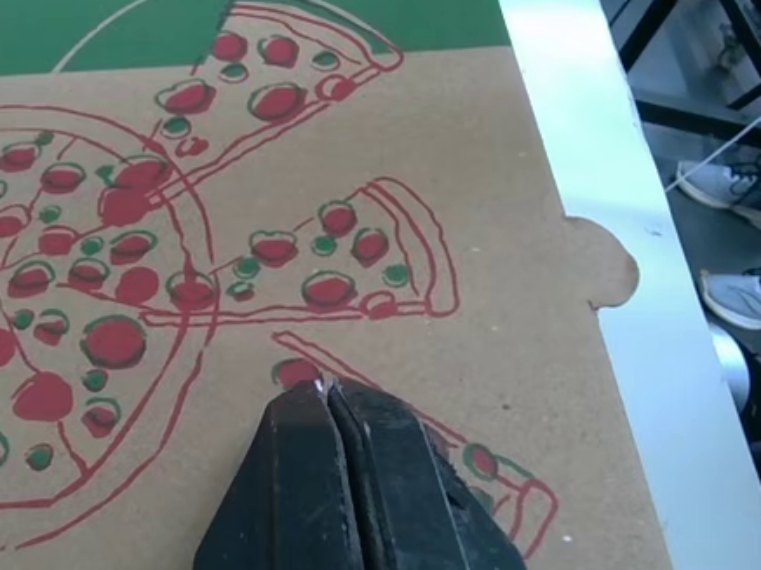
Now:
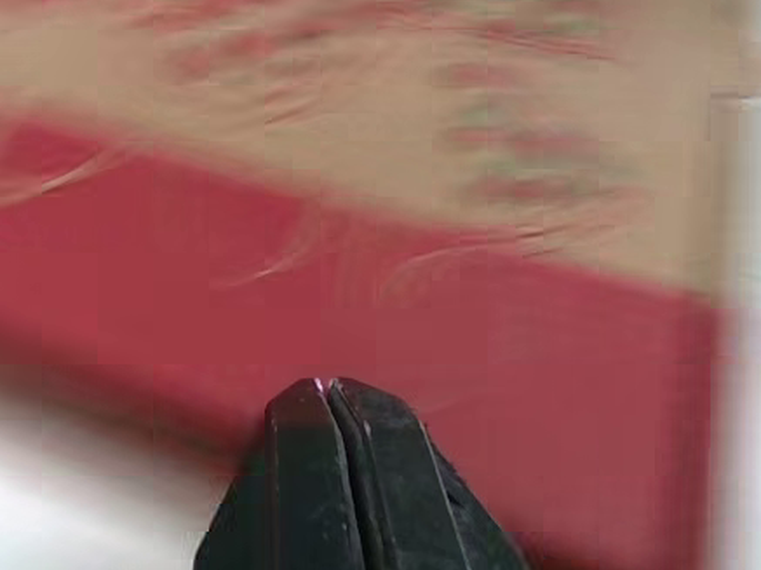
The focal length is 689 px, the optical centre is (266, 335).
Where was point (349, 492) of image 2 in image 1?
on the gripper
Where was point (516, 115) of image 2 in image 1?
hidden
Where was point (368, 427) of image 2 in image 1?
on the gripper
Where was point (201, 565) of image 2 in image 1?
on the gripper
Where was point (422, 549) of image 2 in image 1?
on the gripper
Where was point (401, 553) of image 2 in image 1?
on the gripper
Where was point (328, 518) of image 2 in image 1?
on the gripper
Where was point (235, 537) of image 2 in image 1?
on the gripper
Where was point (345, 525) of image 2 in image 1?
on the gripper
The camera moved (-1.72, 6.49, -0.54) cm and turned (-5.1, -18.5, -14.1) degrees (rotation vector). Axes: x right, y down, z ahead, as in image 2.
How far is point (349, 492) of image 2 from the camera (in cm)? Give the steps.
Same point in image 1: it moves with the camera, so can't triangulate
Depth by eye ~ 6.7 cm
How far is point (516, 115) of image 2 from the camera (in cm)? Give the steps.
Same point in image 1: hidden, so can't triangulate
Depth by eye ~ 14.1 cm
